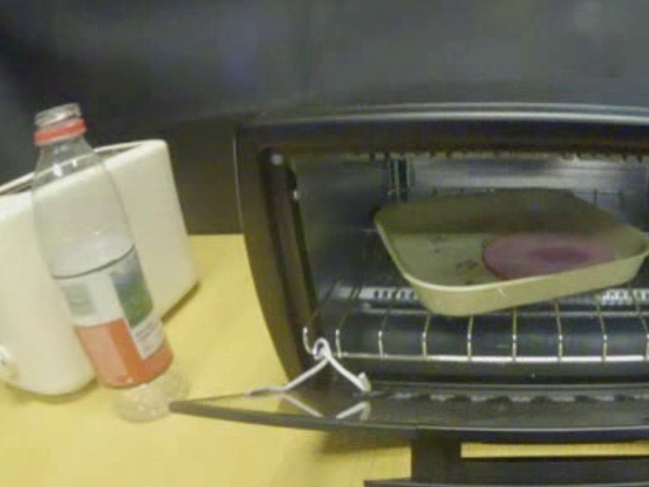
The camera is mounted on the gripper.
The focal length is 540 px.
The surface at (x=227, y=227) sits 0.69 m from the camera.
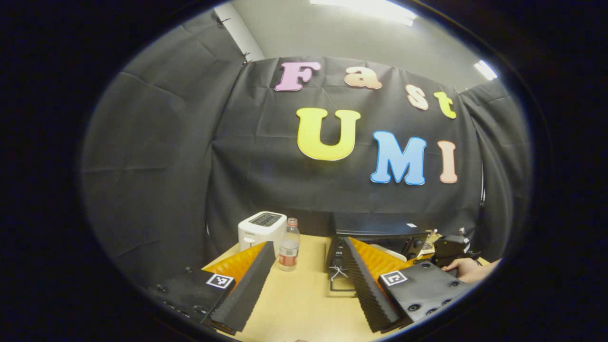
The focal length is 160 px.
The plastic bottle at (x=289, y=249) sits 0.42 m from the camera.
